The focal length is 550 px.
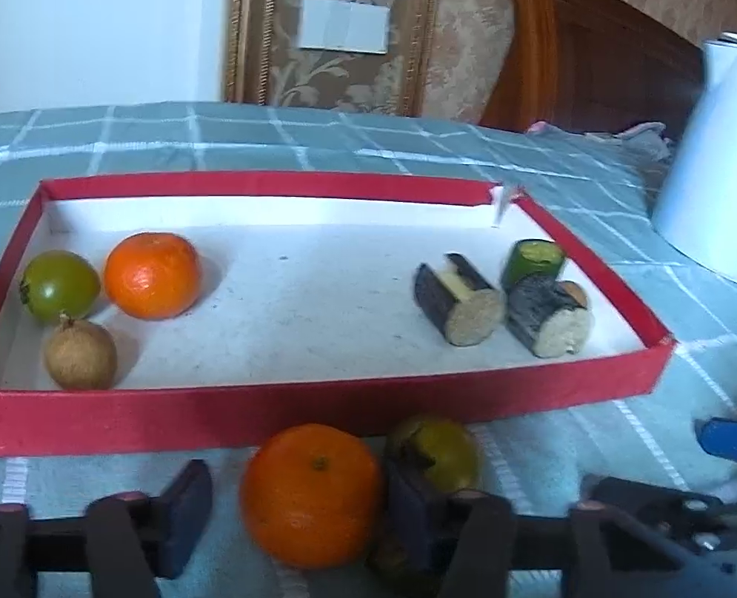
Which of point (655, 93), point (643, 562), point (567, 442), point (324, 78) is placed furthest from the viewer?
point (655, 93)

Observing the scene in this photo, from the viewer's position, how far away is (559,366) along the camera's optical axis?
0.213m

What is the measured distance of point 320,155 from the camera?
1.605 feet

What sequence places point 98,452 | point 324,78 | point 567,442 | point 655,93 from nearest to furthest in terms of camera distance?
point 98,452, point 567,442, point 324,78, point 655,93

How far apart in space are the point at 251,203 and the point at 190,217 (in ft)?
0.125

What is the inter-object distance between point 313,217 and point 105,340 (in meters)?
0.183

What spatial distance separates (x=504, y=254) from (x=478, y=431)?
0.576ft

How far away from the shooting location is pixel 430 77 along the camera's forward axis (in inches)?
42.76

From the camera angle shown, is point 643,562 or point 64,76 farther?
point 64,76

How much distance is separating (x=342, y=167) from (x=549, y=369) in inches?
12.05

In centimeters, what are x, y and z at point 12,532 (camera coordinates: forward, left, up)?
(7.2, 5.9, -3.9)

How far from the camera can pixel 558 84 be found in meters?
1.122

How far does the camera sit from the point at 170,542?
93 millimetres

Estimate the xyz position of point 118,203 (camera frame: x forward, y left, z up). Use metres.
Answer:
(0.301, 0.147, 0.059)

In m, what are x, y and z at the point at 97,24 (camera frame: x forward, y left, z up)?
(0.701, 0.400, 0.434)

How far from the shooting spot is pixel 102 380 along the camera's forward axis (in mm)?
183

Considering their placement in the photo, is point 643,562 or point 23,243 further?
point 23,243

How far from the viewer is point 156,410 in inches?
6.37

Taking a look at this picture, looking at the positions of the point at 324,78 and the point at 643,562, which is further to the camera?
the point at 324,78

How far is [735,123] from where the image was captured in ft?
1.373

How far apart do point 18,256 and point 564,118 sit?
1199 mm

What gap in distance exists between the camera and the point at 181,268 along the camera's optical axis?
229mm

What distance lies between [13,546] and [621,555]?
10.2 cm
